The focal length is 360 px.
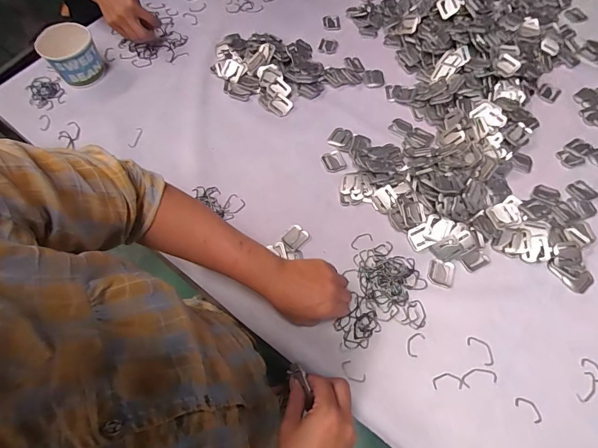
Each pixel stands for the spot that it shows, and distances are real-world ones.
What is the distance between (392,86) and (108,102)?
0.54 meters

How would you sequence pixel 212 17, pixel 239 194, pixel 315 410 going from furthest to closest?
pixel 212 17 > pixel 239 194 > pixel 315 410

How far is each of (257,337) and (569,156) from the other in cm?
59.3

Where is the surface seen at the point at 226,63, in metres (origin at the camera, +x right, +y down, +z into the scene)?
(-0.140, -0.307, 0.691)

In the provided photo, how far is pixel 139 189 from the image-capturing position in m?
0.38

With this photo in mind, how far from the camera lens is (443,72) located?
2.184 feet

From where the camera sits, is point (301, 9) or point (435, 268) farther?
point (301, 9)

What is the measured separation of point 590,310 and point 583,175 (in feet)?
0.75

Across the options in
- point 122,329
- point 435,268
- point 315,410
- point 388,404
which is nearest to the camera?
point 122,329

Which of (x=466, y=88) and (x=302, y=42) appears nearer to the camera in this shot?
(x=466, y=88)

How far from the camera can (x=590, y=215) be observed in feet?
1.85

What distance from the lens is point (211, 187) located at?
23.44 inches

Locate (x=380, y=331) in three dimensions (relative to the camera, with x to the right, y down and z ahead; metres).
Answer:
(0.114, 0.149, 0.501)

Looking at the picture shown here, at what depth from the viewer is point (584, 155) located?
1.990 feet

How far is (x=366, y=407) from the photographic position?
463mm

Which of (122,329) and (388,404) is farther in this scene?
(388,404)

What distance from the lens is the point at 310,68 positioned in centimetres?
67.9

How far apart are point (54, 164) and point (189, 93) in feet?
1.42

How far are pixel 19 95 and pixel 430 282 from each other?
0.80 m

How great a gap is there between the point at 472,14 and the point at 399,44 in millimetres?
136

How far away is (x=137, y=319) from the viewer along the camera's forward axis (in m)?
0.28

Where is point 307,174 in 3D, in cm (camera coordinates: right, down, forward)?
(1.5, -8.4, 61.0)

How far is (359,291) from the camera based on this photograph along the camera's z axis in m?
0.52
